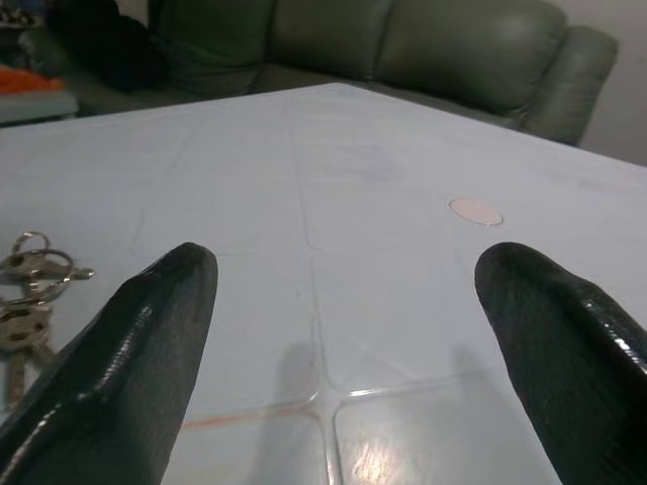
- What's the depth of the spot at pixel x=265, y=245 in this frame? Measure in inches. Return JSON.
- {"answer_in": 10.9}
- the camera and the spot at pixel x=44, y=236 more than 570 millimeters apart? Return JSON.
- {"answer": false}
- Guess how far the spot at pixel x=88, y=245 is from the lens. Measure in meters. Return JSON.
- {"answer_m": 0.245}
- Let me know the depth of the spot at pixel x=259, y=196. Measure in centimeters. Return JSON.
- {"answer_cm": 33.6}
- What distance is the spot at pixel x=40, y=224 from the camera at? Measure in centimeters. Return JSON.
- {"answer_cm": 25.6}
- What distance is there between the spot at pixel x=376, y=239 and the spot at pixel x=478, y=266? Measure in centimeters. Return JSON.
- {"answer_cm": 20.4}
